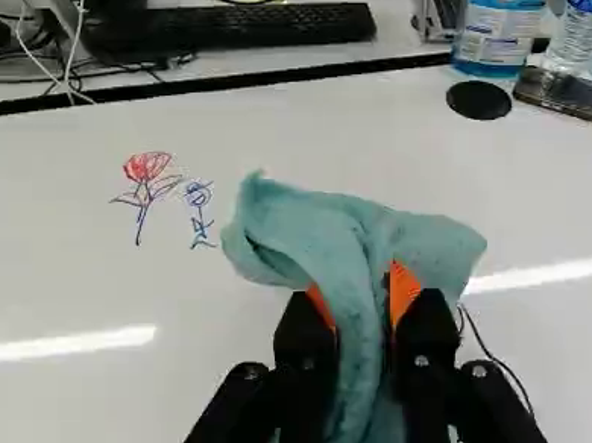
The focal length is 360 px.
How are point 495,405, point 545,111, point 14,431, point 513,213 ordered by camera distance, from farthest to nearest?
point 545,111 → point 513,213 → point 14,431 → point 495,405

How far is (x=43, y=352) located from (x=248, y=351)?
173 millimetres

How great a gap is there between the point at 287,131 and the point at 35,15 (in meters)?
0.386

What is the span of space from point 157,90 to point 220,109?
0.116 metres

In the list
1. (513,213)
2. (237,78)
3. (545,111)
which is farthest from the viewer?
(237,78)

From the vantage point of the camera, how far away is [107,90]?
572 millimetres

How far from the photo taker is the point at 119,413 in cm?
30.2

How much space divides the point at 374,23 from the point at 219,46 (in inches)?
9.90

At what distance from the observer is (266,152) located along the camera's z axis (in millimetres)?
459

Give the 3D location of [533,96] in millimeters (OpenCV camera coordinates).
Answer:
(321, -171, 441)

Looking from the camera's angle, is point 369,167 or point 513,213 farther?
point 369,167

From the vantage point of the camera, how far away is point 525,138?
41.2 cm

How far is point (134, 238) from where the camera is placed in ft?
1.331

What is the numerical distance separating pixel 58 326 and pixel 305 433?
329 millimetres

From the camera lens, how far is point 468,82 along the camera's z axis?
0.490 m

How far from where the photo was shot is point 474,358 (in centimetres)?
27.9

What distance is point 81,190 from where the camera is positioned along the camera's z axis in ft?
1.510

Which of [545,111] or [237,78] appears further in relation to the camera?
[237,78]

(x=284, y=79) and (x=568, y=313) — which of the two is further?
(x=284, y=79)

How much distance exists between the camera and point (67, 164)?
0.491 m

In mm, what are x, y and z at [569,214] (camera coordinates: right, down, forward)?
(288, -7, 338)

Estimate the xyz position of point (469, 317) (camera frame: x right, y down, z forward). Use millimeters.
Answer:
(150, 84, 295)

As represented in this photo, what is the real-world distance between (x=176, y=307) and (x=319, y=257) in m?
0.242
